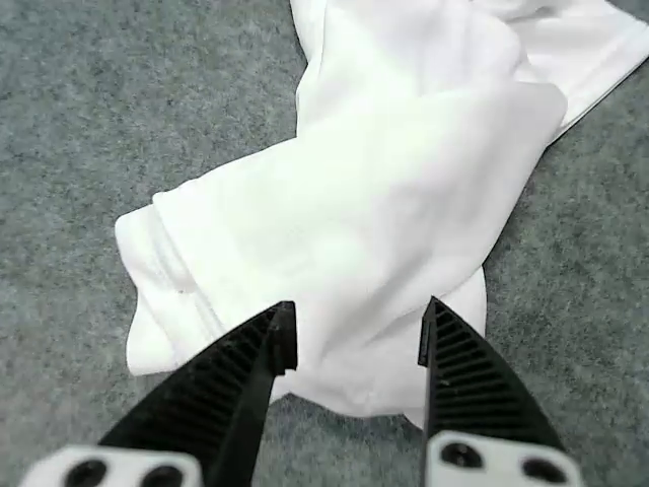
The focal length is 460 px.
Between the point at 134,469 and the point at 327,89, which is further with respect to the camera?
the point at 327,89

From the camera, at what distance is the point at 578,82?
23.8cm

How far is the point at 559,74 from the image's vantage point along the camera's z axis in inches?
9.49

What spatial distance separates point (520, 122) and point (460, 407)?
0.174 meters

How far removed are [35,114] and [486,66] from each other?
9.10 inches

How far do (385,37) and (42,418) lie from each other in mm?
242

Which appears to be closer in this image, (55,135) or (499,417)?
(499,417)

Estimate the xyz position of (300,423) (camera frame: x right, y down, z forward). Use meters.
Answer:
(-0.005, 0.082, 0.206)

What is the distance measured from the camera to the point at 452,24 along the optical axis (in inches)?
9.14

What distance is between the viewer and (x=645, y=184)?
22.3cm

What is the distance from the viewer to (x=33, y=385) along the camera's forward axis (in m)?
0.209

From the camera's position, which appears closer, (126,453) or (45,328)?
(126,453)

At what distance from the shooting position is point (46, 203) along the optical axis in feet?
0.763

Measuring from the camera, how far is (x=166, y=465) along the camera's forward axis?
0.074 metres

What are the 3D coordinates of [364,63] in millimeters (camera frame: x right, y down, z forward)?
(26, -87, 231)

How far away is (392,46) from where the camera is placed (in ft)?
0.768

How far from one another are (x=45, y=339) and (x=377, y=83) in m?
0.199

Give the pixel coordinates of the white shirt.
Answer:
(386, 204)
